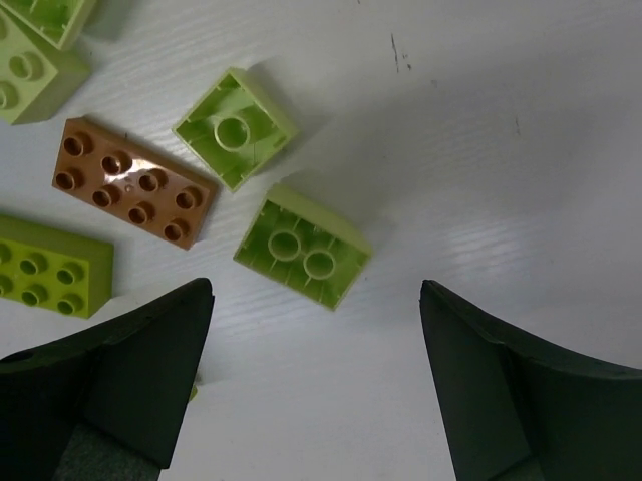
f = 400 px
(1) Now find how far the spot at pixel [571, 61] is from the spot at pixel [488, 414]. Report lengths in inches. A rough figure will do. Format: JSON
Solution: {"value_in": 5}
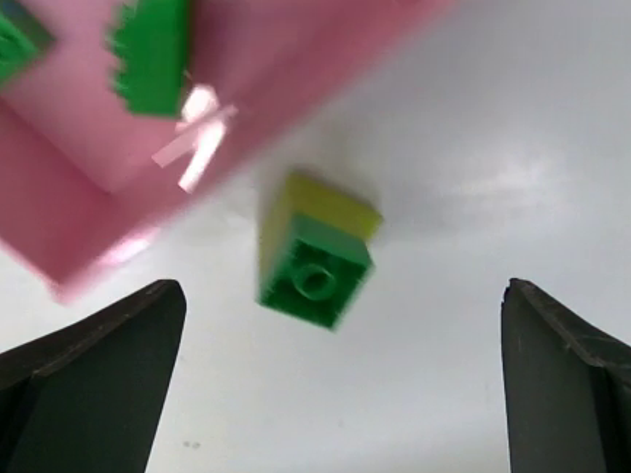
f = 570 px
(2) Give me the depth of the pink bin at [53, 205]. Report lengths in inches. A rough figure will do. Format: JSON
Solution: {"value_in": 8}
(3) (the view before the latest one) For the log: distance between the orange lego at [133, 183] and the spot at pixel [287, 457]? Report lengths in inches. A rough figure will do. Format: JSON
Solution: {"value_in": 7}
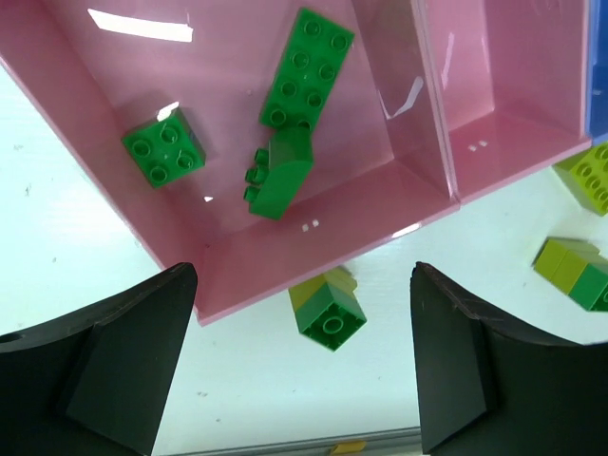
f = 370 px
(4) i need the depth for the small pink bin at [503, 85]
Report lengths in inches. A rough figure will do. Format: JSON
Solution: {"value_in": 9}
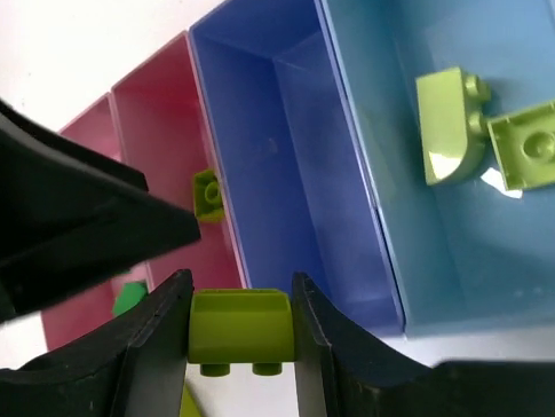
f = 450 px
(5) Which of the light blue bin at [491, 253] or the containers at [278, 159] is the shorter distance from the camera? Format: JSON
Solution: {"value": "light blue bin"}
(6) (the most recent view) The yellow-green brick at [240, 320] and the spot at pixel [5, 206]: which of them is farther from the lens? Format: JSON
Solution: {"value": "spot at pixel [5, 206]"}
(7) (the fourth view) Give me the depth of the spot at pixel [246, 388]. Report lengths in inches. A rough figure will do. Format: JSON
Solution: {"value_in": 12}
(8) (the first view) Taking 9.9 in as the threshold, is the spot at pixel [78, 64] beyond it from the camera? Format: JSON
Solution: {"value": false}
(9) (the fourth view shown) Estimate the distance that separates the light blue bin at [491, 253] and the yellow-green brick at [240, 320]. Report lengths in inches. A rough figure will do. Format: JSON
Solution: {"value_in": 6}
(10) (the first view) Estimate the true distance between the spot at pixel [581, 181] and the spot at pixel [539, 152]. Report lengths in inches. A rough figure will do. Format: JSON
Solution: {"value_in": 1}
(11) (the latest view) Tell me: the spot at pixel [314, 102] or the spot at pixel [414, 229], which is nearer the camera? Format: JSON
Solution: {"value": "spot at pixel [414, 229]"}
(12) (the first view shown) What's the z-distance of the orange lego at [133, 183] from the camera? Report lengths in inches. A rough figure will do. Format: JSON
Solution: {"value_in": 6}
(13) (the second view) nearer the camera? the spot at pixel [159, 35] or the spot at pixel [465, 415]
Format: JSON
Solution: {"value": "spot at pixel [159, 35]"}
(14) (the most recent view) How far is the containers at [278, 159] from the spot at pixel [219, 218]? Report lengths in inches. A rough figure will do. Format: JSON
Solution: {"value_in": 3}
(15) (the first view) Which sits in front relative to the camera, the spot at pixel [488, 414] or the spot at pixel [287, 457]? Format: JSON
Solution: {"value": "spot at pixel [488, 414]"}
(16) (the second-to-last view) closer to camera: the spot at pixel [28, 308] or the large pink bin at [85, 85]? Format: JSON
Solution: {"value": "large pink bin at [85, 85]"}
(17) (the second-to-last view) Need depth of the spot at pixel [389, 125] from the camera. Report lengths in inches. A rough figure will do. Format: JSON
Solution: {"value_in": 9}
